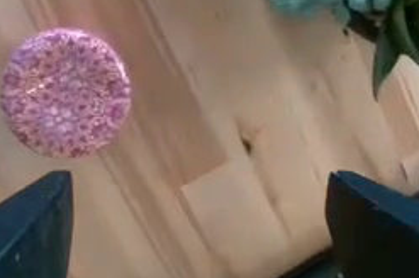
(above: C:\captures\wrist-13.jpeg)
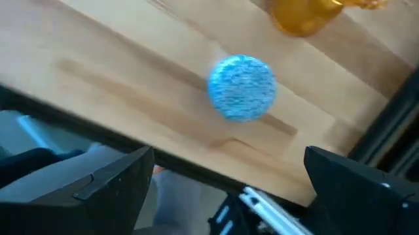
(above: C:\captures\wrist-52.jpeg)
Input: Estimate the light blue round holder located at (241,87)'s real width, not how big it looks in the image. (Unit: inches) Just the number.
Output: 2.5
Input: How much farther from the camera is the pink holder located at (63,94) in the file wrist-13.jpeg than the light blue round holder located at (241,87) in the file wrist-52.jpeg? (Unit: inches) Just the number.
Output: 2.8
